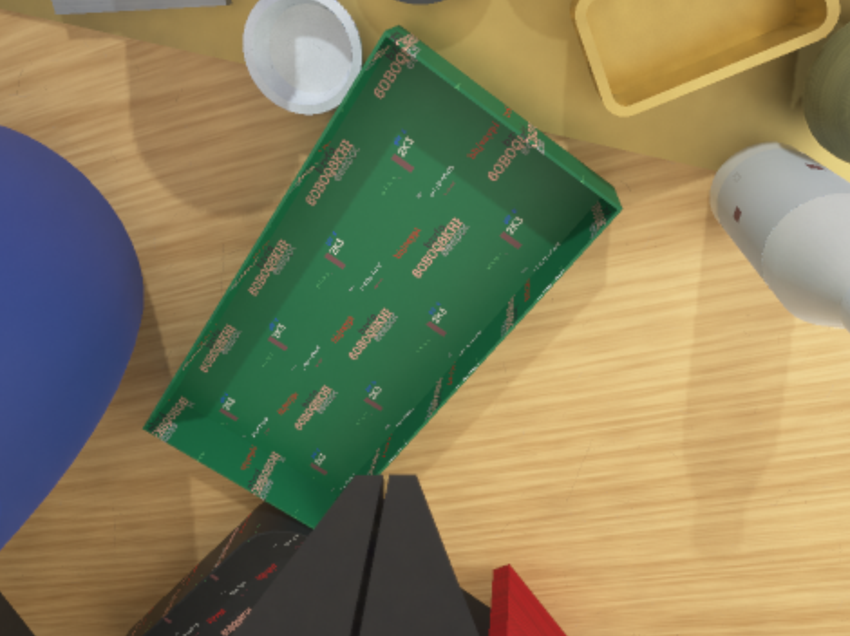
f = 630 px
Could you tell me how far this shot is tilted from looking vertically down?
31 degrees.
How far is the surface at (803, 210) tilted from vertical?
0 degrees.
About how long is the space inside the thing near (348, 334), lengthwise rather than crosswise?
306 mm.
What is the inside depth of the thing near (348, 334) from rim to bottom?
36 mm.
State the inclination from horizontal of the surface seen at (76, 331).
84 degrees.
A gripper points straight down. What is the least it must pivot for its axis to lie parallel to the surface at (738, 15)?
90 degrees.
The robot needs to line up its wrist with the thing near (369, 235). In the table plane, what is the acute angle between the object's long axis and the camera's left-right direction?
56 degrees.
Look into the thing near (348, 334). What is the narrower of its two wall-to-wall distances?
143 mm.
